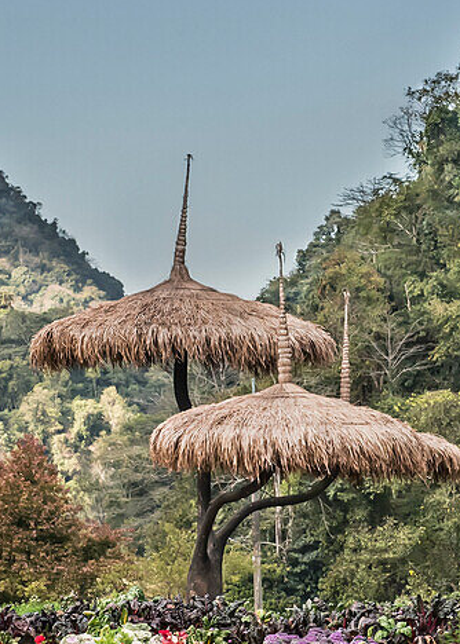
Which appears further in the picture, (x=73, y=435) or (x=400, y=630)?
(x=73, y=435)

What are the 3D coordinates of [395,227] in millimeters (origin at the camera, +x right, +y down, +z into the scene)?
(5381, -3047, 41301)

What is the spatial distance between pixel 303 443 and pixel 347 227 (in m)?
32.8

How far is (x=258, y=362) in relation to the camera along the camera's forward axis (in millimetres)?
14948

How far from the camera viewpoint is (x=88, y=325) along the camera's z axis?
14.6 metres

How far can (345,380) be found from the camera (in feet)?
50.2

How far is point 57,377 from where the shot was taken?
57089 millimetres

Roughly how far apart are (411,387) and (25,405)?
82.1 ft

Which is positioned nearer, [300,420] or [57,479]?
[300,420]

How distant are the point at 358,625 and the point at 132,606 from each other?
2.64 m

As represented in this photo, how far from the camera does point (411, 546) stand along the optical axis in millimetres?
27844

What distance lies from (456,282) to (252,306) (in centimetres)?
2193

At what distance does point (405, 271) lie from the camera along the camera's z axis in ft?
127

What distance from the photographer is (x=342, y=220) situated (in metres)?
47.1

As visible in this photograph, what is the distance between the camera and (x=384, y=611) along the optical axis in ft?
52.6

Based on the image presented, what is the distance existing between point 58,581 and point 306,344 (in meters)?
4.84

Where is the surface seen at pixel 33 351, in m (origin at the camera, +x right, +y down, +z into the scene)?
(-2.27, 0.36, 15.02)

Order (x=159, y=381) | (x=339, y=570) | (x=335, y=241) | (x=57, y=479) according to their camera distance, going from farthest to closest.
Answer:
1. (x=159, y=381)
2. (x=335, y=241)
3. (x=339, y=570)
4. (x=57, y=479)

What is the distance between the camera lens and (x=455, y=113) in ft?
141

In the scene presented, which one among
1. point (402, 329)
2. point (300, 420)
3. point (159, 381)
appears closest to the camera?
point (300, 420)

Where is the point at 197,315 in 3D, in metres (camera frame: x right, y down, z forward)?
(-0.36, -0.06, 14.51)

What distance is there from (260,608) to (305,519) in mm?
8591

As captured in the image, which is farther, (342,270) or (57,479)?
(342,270)
